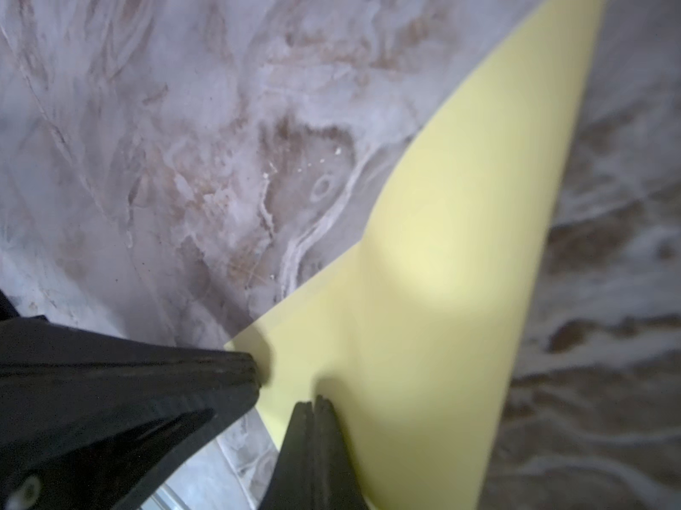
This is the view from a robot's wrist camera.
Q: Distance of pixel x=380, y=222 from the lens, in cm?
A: 7.7 cm
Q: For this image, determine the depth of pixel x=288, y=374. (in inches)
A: 4.0 in
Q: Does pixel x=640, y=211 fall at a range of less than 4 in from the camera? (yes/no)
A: Yes
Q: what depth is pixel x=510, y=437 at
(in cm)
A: 7.4 cm
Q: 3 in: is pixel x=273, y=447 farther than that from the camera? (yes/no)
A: Yes
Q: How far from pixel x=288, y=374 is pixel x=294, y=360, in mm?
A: 7 mm
